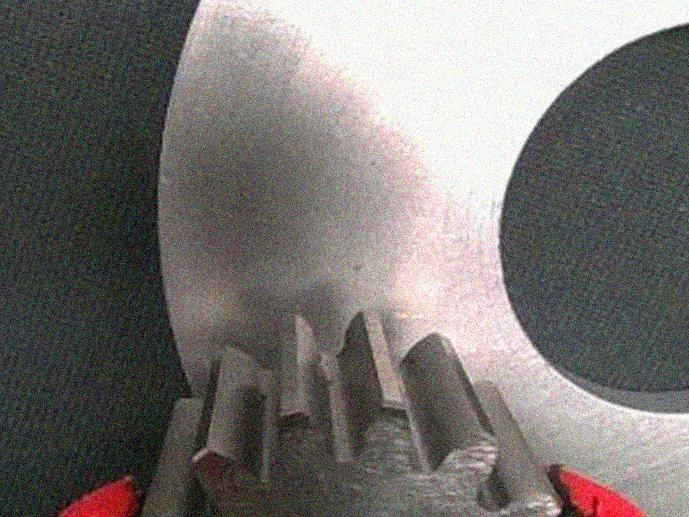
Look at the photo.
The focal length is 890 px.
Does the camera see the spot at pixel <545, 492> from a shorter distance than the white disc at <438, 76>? Yes.
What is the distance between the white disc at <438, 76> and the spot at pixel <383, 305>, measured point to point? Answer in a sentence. The straight-line distance between the white disc at <438, 76> and the spot at pixel <383, 305> is 2.8 cm.
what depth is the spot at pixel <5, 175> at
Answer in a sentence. From where the picture was taken, the spot at pixel <5, 175> is about 10.6 cm away.
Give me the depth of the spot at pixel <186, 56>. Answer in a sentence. By my estimate, the spot at pixel <186, 56> is 10.0 cm from the camera.
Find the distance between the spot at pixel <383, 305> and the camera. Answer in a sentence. The distance from the camera to the spot at pixel <383, 305> is 10.8 cm.
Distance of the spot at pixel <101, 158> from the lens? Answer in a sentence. The picture puts the spot at pixel <101, 158> at a depth of 10.6 cm.
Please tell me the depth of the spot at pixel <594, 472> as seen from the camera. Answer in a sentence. By my estimate, the spot at pixel <594, 472> is 11.6 cm from the camera.
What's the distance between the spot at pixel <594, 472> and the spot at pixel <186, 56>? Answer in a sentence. The Euclidean distance from the spot at pixel <594, 472> to the spot at pixel <186, 56> measures 7.3 cm.
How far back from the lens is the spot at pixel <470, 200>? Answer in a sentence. The spot at pixel <470, 200> appears at a camera distance of 10.7 cm.
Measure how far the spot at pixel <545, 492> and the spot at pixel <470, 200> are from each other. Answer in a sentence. The straight-line distance between the spot at pixel <545, 492> and the spot at pixel <470, 200> is 3.9 cm.
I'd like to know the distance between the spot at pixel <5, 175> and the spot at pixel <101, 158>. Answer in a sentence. The spot at pixel <101, 158> lies at a distance from the spot at pixel <5, 175> of about 1.2 cm.
